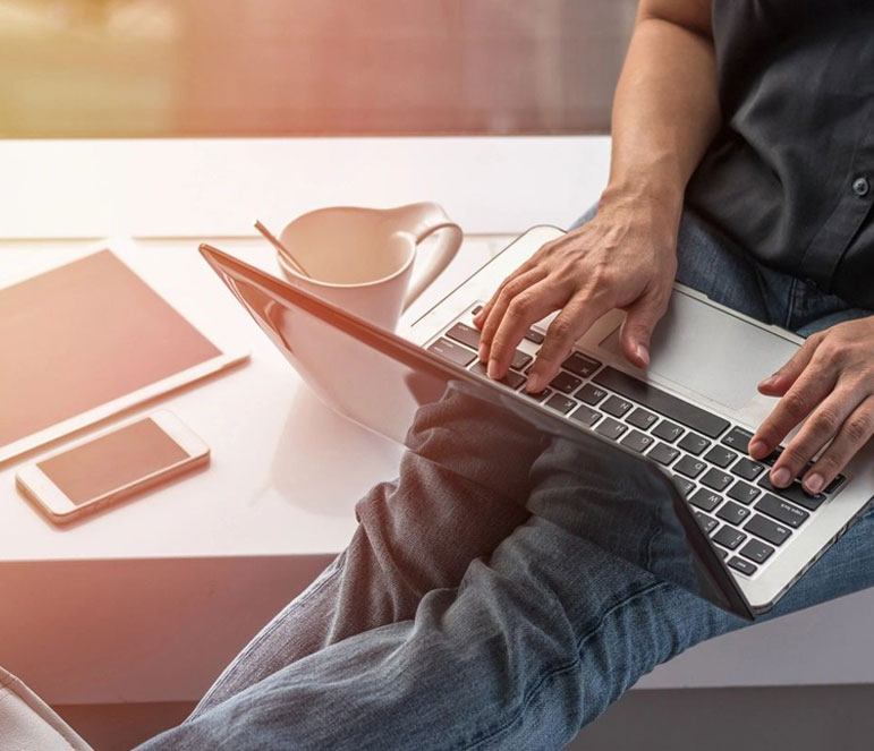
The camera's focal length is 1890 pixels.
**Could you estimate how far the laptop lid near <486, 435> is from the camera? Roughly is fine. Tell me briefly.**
Its depth is about 1.0 m.

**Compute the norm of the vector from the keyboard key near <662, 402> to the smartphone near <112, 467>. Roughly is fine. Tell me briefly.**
Roughly 0.4 m.

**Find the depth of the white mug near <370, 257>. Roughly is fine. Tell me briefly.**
I'd say 1.3 m.

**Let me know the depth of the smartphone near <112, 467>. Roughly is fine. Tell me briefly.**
1.2 m or so.

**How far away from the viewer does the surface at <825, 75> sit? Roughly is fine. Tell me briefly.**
Somewhere near 1.2 m.

